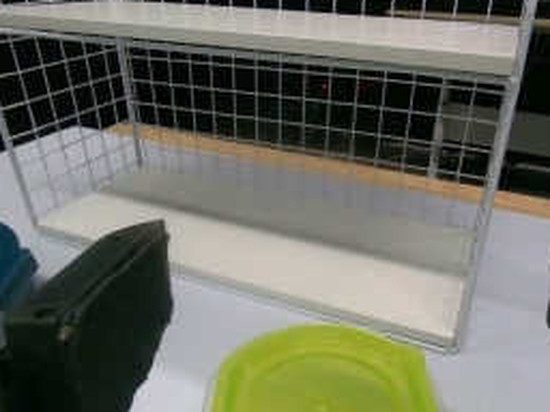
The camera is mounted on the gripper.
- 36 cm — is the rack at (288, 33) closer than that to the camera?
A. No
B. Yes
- B
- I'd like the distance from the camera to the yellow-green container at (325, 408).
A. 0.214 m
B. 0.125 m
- A
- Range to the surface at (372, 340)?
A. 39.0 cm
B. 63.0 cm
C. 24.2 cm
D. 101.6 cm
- C
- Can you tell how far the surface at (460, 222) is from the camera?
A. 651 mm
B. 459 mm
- B
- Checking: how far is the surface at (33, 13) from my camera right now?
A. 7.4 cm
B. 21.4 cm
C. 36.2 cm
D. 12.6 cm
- C
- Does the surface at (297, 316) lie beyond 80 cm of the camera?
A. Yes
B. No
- B
